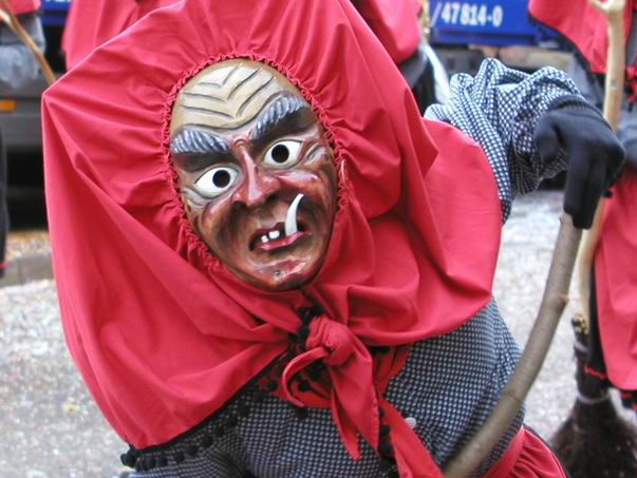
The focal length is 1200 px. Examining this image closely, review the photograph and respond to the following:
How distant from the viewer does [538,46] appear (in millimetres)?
9283

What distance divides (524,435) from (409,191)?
63 cm

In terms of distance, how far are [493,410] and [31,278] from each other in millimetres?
4844

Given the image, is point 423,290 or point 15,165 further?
point 15,165

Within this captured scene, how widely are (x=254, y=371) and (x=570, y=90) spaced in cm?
77

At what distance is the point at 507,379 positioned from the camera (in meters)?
2.06

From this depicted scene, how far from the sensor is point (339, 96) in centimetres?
184

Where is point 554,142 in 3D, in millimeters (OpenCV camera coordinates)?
(376, -154, 1917)

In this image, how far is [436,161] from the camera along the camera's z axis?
2.00 m

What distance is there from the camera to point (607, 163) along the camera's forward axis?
1.90 metres

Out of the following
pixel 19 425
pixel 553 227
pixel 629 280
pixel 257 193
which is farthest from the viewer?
pixel 553 227

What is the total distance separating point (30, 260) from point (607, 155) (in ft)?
16.7

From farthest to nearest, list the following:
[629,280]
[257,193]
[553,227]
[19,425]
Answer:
[553,227]
[19,425]
[629,280]
[257,193]

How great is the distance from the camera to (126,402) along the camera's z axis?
1807 millimetres

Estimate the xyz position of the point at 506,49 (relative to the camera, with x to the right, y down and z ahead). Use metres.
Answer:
(1.44, -1.46, 9.20)

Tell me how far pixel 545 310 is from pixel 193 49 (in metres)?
0.70

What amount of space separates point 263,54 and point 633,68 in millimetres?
1856

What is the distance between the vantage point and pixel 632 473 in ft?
12.7

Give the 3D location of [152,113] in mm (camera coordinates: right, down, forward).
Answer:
(-252, -191, 1822)

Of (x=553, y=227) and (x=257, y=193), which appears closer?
(x=257, y=193)

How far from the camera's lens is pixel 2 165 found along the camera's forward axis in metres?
4.99

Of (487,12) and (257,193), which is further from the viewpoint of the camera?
(487,12)

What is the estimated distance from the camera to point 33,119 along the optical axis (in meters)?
6.90
